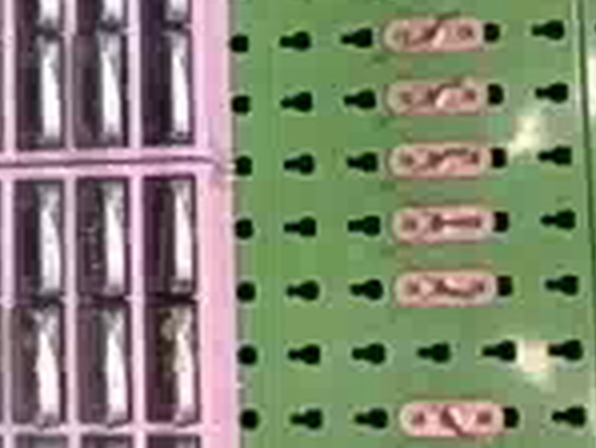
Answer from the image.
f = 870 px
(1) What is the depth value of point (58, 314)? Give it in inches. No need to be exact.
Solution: 21 in
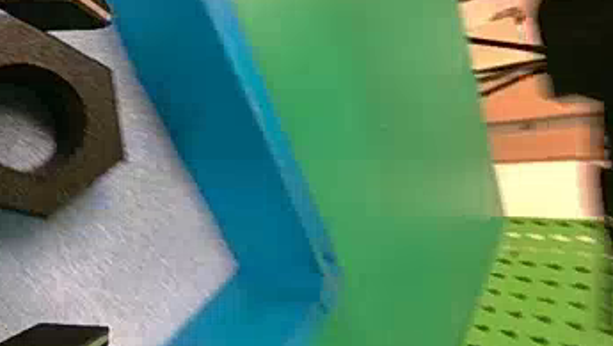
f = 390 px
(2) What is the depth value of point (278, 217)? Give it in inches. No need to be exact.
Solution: 11 in
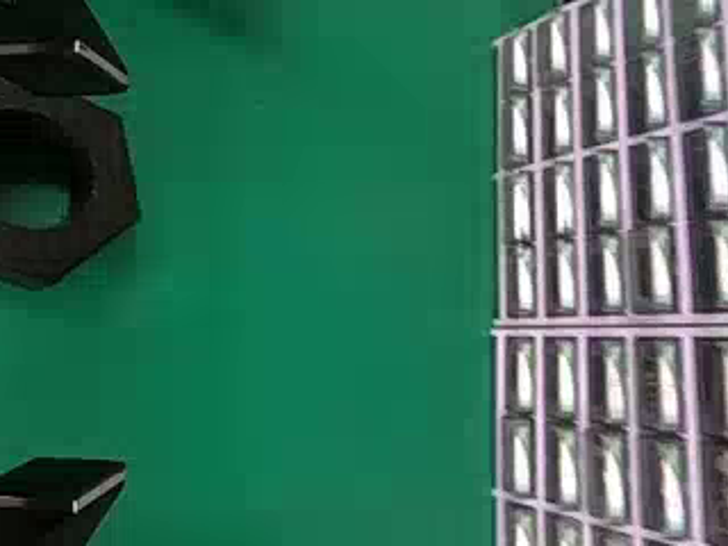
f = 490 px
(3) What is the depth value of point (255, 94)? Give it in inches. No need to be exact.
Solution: 14 in
